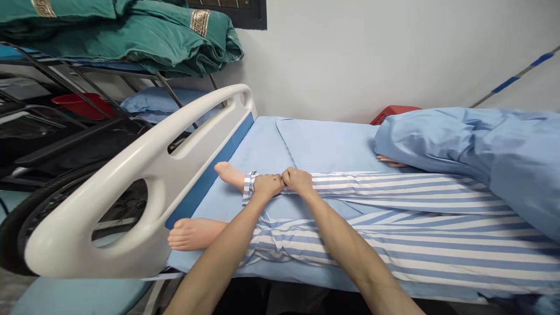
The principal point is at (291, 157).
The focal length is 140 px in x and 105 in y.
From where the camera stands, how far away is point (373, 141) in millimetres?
738

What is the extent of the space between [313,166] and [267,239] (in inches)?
14.59

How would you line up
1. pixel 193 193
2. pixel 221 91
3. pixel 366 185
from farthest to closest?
pixel 221 91 → pixel 366 185 → pixel 193 193

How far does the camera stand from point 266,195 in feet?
1.20

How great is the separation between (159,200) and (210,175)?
166 mm

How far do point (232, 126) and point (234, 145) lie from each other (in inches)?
4.22

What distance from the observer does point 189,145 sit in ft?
1.20

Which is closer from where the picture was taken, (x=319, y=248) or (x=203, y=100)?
(x=319, y=248)

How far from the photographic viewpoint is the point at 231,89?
51.8 cm

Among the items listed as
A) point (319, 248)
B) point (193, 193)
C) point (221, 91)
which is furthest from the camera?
point (221, 91)

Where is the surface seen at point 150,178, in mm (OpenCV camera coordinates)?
(-291, 57, 282)

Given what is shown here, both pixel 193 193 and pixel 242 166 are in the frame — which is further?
pixel 242 166

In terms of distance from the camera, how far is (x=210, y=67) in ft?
2.63

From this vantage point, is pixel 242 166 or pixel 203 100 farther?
pixel 242 166

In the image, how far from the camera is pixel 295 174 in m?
0.40

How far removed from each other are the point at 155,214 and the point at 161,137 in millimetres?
220

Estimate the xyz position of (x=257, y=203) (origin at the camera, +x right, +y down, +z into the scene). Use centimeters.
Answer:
(-8.3, 14.9, 33.7)

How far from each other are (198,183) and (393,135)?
726mm

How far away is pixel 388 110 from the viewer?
1125 millimetres

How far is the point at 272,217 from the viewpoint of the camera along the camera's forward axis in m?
0.41

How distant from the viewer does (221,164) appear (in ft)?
1.16

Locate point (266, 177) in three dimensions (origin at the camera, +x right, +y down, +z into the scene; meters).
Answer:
(-0.075, 0.078, 0.422)

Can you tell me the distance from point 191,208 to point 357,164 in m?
0.65
